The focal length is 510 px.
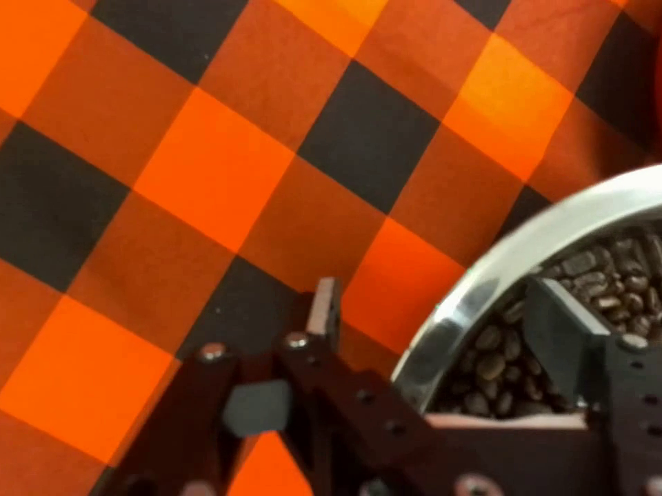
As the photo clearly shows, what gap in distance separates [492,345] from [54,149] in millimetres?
156

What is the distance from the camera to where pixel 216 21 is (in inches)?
6.64

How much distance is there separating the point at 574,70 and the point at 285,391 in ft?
0.536

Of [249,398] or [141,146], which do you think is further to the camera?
[141,146]

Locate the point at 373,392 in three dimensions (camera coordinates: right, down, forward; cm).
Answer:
(0.8, 2.8, 9.6)

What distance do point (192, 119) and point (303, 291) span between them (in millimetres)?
69

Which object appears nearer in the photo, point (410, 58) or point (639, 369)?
point (639, 369)

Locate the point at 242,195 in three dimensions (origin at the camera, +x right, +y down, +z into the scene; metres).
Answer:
(-0.030, -0.018, 0.172)

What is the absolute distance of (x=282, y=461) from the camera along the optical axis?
176 millimetres

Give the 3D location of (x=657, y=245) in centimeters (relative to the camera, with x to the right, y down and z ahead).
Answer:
(11.2, -0.1, 17.2)

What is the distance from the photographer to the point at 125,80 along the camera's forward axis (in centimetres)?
16.4

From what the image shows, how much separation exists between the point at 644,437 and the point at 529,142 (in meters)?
0.129

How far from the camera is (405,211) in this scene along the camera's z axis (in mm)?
182

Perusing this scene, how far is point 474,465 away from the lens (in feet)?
0.249

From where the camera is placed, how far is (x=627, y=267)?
0.173 m

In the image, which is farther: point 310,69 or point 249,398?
point 310,69

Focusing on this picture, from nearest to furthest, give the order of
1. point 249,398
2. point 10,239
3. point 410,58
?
point 249,398 < point 10,239 < point 410,58

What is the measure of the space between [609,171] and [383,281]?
0.100 meters

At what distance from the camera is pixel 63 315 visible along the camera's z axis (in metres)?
0.163

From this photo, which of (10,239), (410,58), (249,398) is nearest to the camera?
(249,398)

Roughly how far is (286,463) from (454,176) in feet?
0.389

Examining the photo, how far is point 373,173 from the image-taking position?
18.0 centimetres

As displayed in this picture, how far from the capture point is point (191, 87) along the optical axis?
0.551ft
